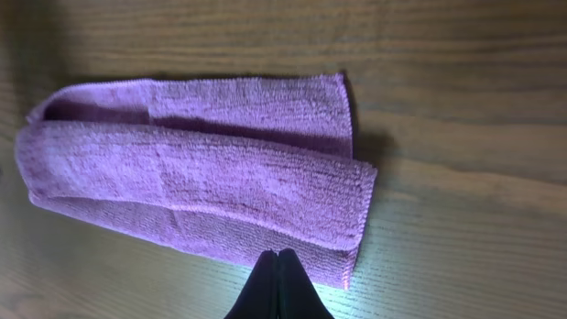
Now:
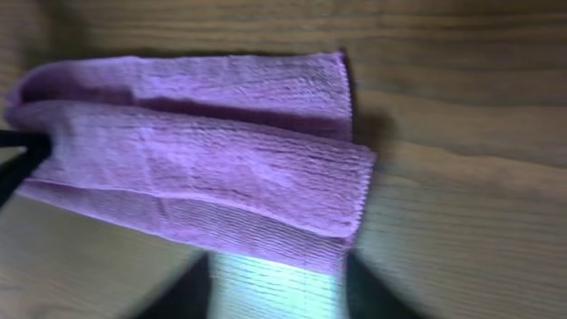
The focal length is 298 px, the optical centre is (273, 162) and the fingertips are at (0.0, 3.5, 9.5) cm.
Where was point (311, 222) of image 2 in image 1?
[316, 235]
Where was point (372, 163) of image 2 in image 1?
[374, 179]
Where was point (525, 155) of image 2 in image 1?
[522, 172]
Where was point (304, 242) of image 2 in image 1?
[309, 256]
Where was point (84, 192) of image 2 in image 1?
[100, 205]
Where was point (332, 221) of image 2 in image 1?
[336, 234]
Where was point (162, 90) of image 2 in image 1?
[175, 110]
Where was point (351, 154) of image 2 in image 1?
[354, 170]
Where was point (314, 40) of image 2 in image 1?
[316, 63]
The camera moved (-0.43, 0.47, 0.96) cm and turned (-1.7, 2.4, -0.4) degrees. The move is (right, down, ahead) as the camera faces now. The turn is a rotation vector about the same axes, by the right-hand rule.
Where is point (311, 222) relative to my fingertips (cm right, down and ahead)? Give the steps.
Match in image 1: (316, 235)
Lens distortion: small
Without the rotation = (316, 235) rotated by (1.7, -2.4, 0.4) degrees = (303, 226)
Parallax in x = 303 − 311 = -8 px, too small to triangulate
Depth ≈ 18.3 cm
Right of the camera = (x − centre x) × depth / focal length = (311 − 273) × 18.3 / 298 = 2.3 cm
Down from the camera = (y − centre y) × depth / focal length = (222 − 162) × 18.3 / 298 = 3.7 cm
From the fingertips = (right, down, depth) − fingertips = (2.3, 3.7, 18.3) − (0.0, 3.5, 9.5) = (2.3, 0.2, 8.8) cm
Would closing now pinch that exact spot? no
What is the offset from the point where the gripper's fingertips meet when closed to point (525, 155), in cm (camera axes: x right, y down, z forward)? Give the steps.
Match in image 1: (522, 172)
Lens distortion: small
Without the rotation = (522, 172) rotated by (1.7, -2.4, 0.4) degrees = (501, 165)
Parallax in x = 501 − 525 = -24 px
Pixels from centre = 501 − 273 = 228 px
Depth = (focal length × move right − pixels from centre × move ahead) / parallax = (298 × (-0.43) − 228 × 0.96) / (-24) = (-128.14 − 218.88) / (-24) = -347.02 / (-24) = 14.5 cm
Right of the camera ≈ 12.4 cm
Down from the camera ≈ -0.4 cm
From the fingertips = (right, down, depth) − fingertips = (12.4, -0.4, 14.5) − (0.0, 3.5, 9.5) = (12.4, -3.9, 5.0) cm
Would closing now pinch that exact spot? no
